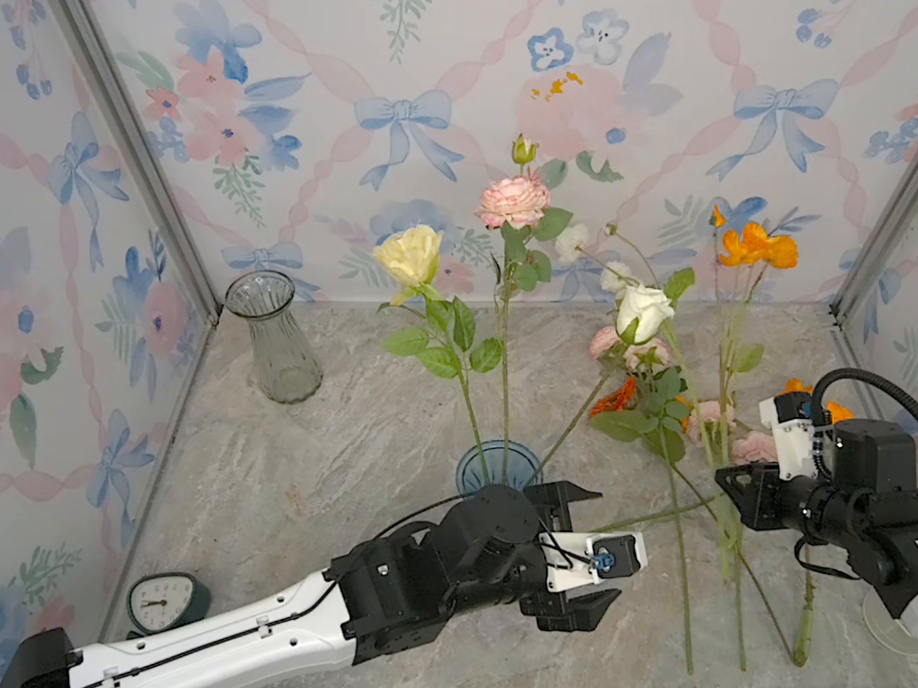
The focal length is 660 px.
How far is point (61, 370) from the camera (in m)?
0.829
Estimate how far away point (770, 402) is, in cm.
72.0
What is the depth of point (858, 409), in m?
1.101
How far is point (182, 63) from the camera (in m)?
0.915
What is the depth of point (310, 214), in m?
1.119
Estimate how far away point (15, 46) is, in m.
0.765
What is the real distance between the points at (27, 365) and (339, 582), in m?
0.525
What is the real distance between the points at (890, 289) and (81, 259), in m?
1.270
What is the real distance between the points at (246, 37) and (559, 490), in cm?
74.3
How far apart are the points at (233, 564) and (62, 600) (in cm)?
20.4
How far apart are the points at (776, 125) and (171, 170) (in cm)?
93.7
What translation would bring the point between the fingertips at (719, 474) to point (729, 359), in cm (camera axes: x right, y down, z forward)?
2.8, -13.8, 4.4
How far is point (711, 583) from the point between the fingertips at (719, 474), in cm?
20.1
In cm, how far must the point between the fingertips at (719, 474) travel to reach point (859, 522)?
21.2
